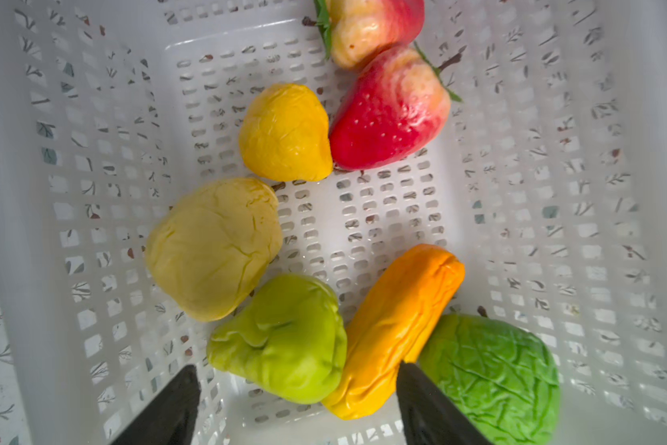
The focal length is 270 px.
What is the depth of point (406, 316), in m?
0.157
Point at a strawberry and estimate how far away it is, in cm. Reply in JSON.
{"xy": [395, 108], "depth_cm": 15.4}
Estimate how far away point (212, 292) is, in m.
0.133
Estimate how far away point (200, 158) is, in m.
0.195
